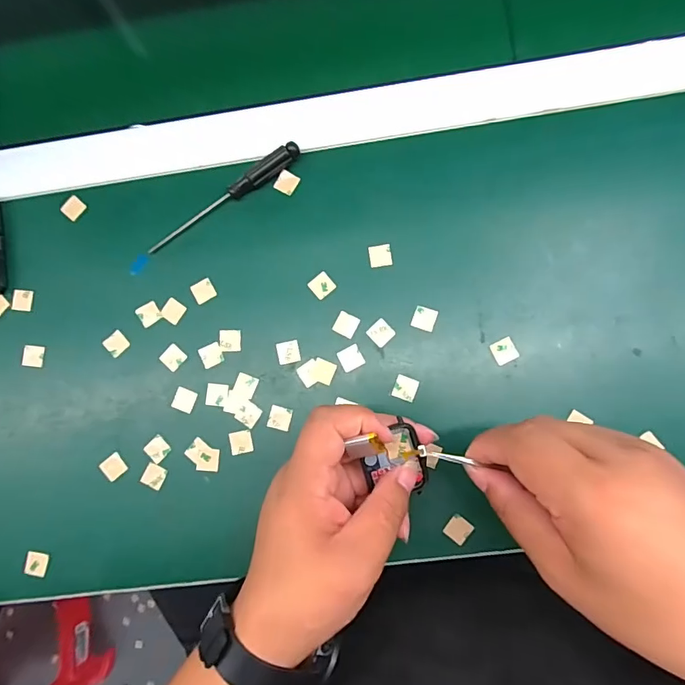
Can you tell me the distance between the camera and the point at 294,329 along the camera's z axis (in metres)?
0.324

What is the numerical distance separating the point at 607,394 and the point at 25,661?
1384mm

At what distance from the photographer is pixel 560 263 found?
1.058 feet

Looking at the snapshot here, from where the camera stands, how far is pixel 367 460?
0.269 meters

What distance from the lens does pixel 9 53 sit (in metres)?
0.581

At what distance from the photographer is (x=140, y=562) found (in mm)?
308

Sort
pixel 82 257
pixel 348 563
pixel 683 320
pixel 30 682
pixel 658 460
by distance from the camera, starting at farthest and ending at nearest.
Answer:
pixel 30 682
pixel 82 257
pixel 683 320
pixel 348 563
pixel 658 460

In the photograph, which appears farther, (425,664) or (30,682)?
(30,682)

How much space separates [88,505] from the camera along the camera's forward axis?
0.323 metres

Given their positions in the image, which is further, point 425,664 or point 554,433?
point 425,664

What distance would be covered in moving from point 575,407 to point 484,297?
9.6 centimetres

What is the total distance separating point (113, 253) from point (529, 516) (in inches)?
12.86

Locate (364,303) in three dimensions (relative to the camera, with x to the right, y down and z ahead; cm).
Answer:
(1.6, -2.8, 32.2)

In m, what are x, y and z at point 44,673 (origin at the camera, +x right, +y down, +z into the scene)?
(-0.708, 0.788, 1.069)

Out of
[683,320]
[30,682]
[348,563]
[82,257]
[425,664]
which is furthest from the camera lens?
[30,682]

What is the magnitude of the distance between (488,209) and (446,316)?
0.286 feet

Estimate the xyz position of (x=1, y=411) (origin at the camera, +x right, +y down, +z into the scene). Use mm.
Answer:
(-255, 52, 336)

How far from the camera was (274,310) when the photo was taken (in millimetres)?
328

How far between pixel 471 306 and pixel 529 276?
1.90 inches

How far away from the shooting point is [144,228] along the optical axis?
1.117 feet

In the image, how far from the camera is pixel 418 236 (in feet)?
1.073

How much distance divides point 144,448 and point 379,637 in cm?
20.2
